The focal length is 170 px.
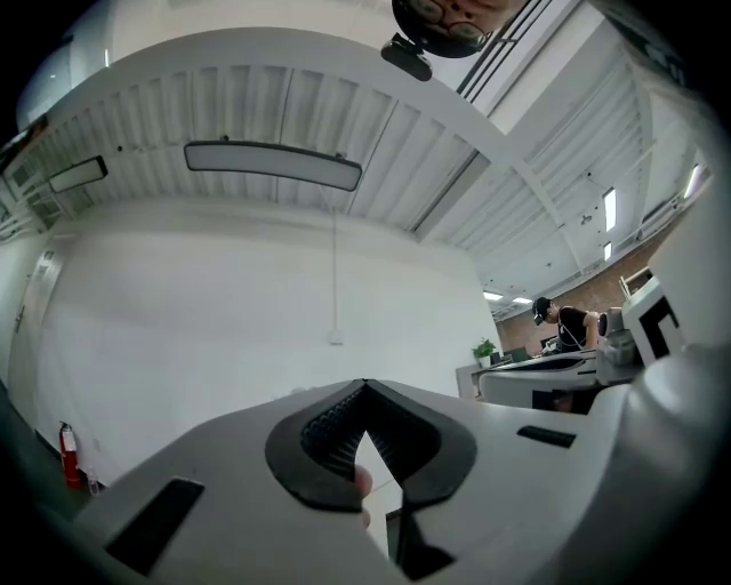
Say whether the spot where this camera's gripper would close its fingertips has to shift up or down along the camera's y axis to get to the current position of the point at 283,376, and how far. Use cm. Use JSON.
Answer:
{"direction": "down", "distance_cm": 43.6}

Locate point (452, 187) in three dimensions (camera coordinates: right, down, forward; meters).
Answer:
(0.865, -1.030, 1.433)

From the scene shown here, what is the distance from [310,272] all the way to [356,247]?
1.744 ft

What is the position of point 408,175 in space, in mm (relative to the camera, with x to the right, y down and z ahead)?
(395, -1072, 1371)

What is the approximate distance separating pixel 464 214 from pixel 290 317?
7.004ft

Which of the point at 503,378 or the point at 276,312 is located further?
the point at 276,312

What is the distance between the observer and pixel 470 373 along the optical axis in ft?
3.93

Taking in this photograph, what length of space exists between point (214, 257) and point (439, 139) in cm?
198.4

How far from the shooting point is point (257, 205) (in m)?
1.39

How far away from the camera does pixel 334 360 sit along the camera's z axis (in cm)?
103.6

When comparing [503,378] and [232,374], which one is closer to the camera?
[503,378]

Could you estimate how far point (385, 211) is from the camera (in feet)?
5.79

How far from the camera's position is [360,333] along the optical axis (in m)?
1.19

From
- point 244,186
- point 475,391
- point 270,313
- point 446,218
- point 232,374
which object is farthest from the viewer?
point 446,218

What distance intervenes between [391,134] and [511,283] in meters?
4.62

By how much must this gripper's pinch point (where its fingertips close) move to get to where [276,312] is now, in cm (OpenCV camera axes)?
(-58.1, 7.9, 93.2)

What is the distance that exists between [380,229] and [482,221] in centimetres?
136.4

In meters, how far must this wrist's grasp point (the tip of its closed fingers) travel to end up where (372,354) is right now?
1.11

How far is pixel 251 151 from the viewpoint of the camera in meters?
0.74

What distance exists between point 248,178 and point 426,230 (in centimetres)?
189.7

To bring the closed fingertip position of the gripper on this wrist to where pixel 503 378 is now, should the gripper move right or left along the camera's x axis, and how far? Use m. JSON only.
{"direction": "right", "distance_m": 0.102}

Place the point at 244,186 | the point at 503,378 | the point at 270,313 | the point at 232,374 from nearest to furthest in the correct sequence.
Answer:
the point at 503,378
the point at 232,374
the point at 270,313
the point at 244,186

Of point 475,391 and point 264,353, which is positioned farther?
point 475,391

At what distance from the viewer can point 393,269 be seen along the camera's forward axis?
1618mm

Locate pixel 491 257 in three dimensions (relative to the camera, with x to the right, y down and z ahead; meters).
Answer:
(2.245, -0.615, 2.617)

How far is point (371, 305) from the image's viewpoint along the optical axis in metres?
1.33

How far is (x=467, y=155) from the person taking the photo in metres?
1.16
